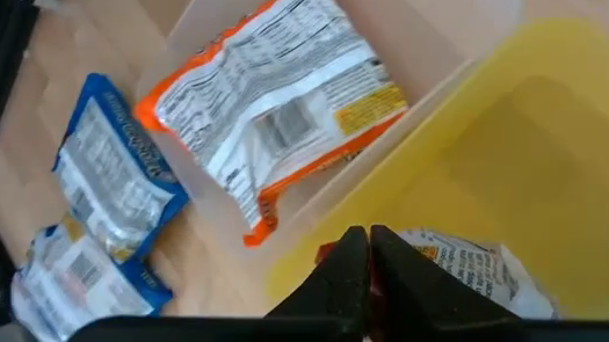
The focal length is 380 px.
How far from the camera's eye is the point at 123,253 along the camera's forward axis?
0.326 metres

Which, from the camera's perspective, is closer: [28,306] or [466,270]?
[466,270]

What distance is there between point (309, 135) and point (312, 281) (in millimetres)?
130

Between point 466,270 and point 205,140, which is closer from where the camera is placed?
point 466,270

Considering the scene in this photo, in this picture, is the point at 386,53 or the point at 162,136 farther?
the point at 162,136

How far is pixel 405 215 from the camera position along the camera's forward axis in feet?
0.739

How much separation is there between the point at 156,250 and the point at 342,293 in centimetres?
32.1

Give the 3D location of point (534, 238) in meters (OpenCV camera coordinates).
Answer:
(0.121, 0.035, 0.188)

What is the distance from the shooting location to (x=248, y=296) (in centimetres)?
29.8

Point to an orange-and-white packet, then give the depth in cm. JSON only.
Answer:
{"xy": [269, 100], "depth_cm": 19.5}

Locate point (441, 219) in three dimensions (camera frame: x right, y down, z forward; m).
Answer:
(0.080, 0.028, 0.214)

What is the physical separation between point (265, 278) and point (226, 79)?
0.506 ft

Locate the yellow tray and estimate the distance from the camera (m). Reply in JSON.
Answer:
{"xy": [570, 136], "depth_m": 0.176}

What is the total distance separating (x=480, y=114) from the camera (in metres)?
0.198

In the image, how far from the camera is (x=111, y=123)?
12.37 inches

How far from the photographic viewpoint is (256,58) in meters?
0.207

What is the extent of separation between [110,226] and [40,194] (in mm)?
200

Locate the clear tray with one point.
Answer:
(465, 8)

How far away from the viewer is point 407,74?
21.6 centimetres

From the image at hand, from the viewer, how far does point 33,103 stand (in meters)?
0.438
